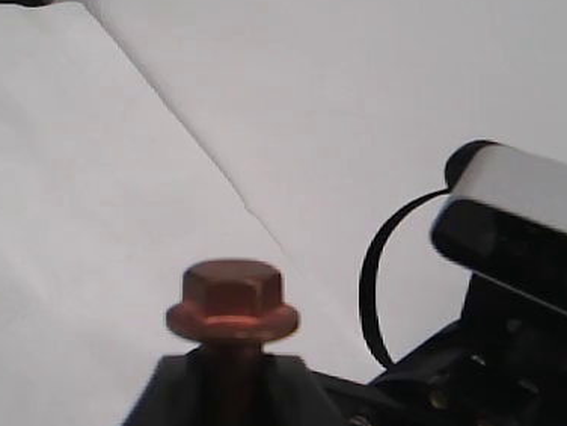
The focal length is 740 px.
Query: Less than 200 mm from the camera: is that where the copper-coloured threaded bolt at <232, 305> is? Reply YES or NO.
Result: YES.
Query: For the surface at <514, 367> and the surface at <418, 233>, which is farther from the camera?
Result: surface at <418, 233>
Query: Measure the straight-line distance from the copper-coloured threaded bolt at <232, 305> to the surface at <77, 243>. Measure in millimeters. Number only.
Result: 492
